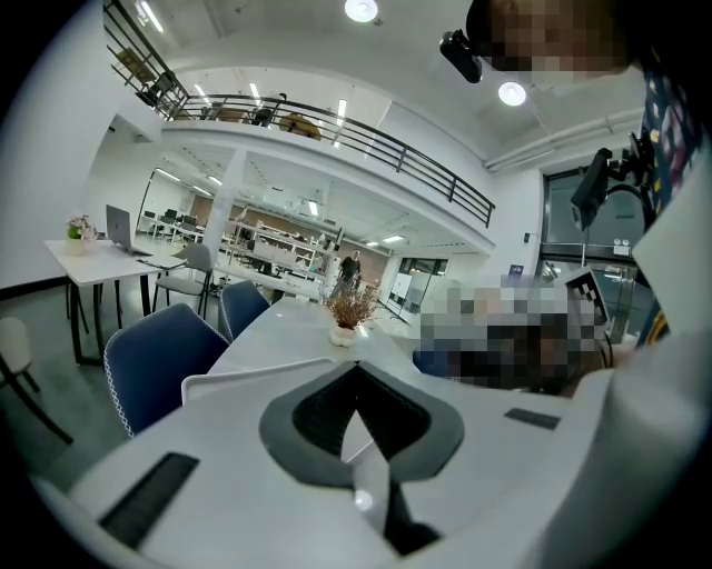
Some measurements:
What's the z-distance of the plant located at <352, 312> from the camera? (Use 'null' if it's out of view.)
61 centimetres or so.

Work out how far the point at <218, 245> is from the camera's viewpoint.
It's roughly 225 centimetres from the lens.

